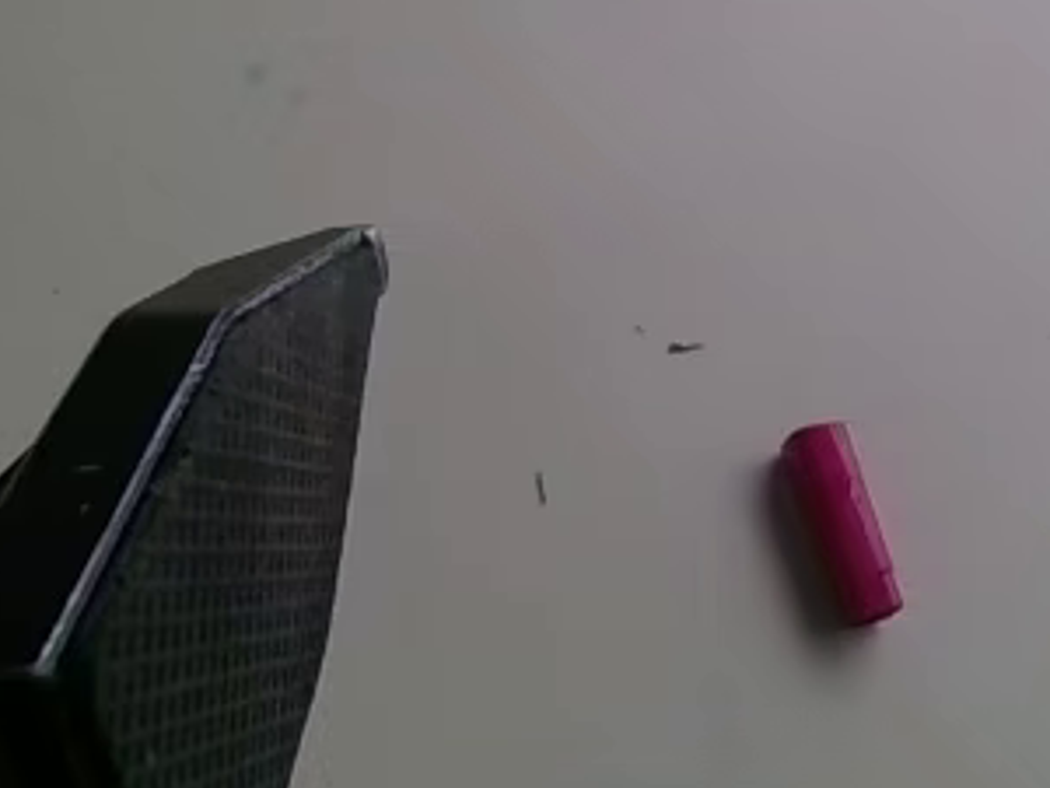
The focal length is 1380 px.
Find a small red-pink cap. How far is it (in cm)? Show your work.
Location: (820, 453)
Endpoints: (806, 427), (877, 618)
Size in the image = sqrt((877 - 806)**2 + (618 - 427)**2) = 204 px
Physical size ~ 3.1 cm
Distance = focal length * physical size / size in the image = 1380 * 3.1 / 204 = 21.0 cm
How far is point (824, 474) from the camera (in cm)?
21.5
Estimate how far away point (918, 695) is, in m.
0.204
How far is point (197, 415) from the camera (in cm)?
7.0
